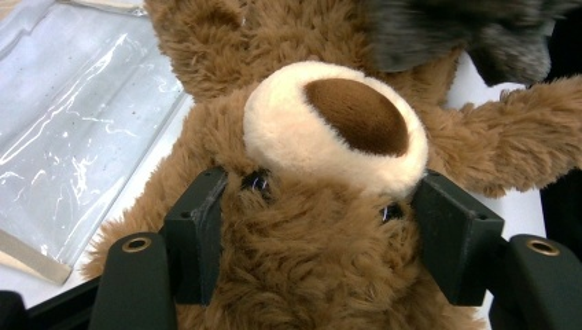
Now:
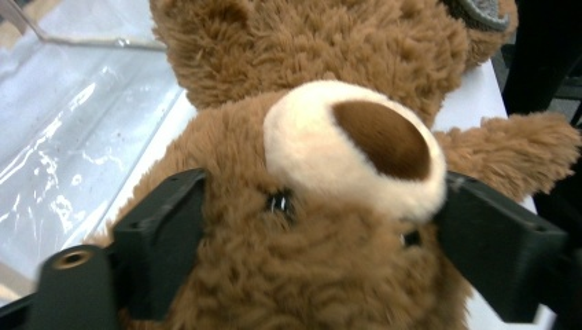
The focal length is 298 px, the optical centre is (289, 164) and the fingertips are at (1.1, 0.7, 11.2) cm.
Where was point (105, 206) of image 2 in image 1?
[119, 186]
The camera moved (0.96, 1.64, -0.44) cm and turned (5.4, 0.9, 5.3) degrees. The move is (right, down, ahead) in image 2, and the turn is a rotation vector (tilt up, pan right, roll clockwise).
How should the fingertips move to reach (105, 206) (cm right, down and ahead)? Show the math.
In image 1: (119, 186)
Lens distortion: small
Corrected for the turn = (119, 186) rotated by (-5.4, -0.9, -5.3) degrees = (114, 231)
Shift in y = 231 - 206 = 25 px
Pixels from centre = 231 - 164 = 67 px
Depth = (focal length * move down - pixels from centre * move ahead) / shift = (298 * 1.64 - 67 * (-0.44)) / 25 = (488.72 - (-29.48)) / 25 = 518.2 / 25 = 20.7 cm
Right of the camera = (x - centre x) * depth / focal length = (105 - 289) * 20.7 / 298 = -12.8 cm
Down from the camera = (y - centre y) * depth / focal length = (206 - 164) * 20.7 / 298 = 2.9 cm
Offset = (right, down, depth) - fingertips = (-12.8, 2.9, 20.7) - (1.1, 0.7, 11.2) = (-13.9, 2.2, 9.5) cm
Between the fingers? no
